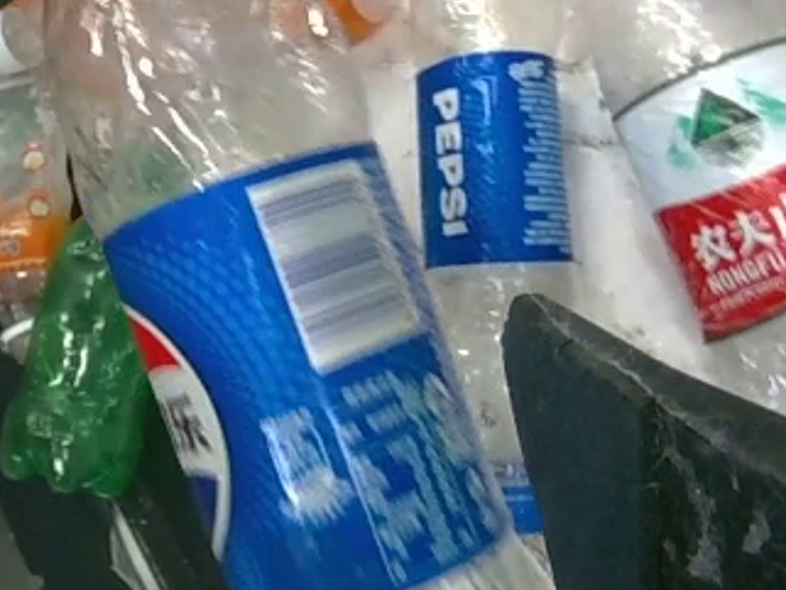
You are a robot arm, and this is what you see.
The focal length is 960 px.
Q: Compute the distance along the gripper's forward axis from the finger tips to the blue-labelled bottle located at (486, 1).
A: The axial distance from the jaws to the blue-labelled bottle located at (486, 1) is 20.0 cm.
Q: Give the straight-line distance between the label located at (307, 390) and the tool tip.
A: The straight-line distance between the gripper tips and the label located at (307, 390) is 2.3 cm.
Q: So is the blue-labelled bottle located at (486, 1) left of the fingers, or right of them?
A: To reach the blue-labelled bottle located at (486, 1), the hand has to go right.
